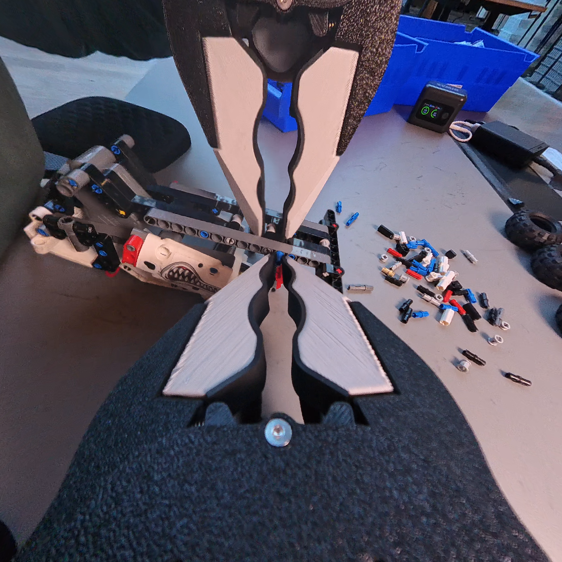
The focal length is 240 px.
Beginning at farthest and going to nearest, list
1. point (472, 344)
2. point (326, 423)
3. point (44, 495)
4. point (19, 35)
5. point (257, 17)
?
point (19, 35) > point (472, 344) > point (44, 495) > point (257, 17) > point (326, 423)

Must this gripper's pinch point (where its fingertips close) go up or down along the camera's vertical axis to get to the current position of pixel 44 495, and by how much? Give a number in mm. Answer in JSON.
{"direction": "down", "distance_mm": 128}

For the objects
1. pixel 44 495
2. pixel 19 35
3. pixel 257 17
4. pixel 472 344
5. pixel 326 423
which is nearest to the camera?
pixel 326 423

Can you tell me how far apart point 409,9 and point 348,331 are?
3.96m

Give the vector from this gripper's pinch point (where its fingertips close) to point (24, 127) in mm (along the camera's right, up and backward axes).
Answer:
(-248, 134, -75)

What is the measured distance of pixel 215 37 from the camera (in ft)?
0.32

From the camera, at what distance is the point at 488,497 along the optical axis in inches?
1.80

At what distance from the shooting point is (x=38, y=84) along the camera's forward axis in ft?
5.57

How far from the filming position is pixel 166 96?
1.308 feet

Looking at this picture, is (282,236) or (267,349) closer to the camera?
(282,236)

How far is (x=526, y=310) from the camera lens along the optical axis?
0.23 metres

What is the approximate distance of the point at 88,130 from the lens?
0.28 m

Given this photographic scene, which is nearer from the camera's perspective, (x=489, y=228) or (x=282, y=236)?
(x=282, y=236)

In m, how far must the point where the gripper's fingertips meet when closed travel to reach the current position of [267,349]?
0.07

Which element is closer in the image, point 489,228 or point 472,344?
point 472,344

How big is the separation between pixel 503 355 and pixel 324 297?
0.21m

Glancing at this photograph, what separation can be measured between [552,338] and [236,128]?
0.32m

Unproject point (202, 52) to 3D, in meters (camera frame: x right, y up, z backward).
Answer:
(-0.033, 0.096, -0.100)

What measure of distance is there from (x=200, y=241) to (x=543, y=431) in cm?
28.2

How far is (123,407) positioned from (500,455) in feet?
0.76

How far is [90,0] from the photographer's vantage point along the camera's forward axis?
191mm

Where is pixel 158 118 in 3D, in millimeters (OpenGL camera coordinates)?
(-166, 221, -320)

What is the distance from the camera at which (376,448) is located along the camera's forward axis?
4.9 centimetres

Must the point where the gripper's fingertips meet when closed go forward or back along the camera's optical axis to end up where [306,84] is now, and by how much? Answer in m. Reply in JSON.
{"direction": "back", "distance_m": 0.046}

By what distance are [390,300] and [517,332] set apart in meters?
0.12

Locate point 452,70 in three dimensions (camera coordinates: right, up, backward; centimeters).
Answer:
(33.6, 41.1, -46.1)

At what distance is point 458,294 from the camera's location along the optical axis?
0.758ft
